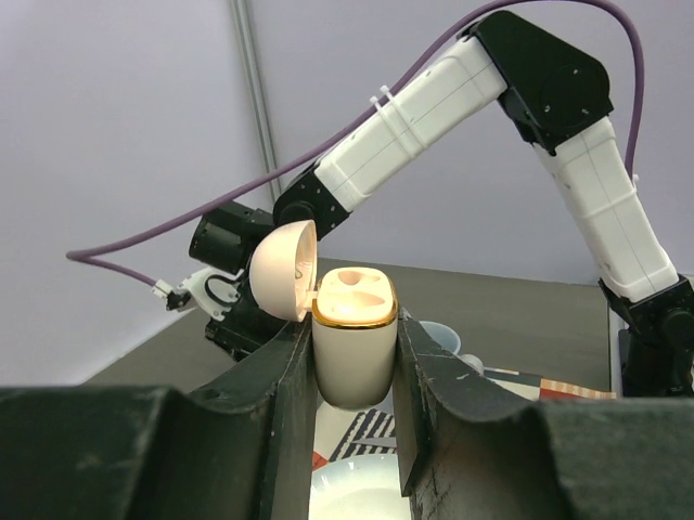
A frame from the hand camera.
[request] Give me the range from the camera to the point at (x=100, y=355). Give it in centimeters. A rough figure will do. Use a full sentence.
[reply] The distance from the camera to the point at (x=100, y=355) is 70 cm.
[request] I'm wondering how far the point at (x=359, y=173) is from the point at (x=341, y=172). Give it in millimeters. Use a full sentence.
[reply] Between the point at (x=341, y=172) and the point at (x=359, y=173), the distance is 17 mm.
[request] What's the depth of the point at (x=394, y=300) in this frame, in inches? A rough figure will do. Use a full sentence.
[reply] The distance from the camera to the point at (x=394, y=300) is 5 in.
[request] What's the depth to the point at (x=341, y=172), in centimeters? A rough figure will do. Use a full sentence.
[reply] Looking through the camera, the point at (x=341, y=172) is about 39 cm away.
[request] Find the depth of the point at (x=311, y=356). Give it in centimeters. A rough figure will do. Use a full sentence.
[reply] The estimated depth of the point at (x=311, y=356) from the camera is 11 cm.
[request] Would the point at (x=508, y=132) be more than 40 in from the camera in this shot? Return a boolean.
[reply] False
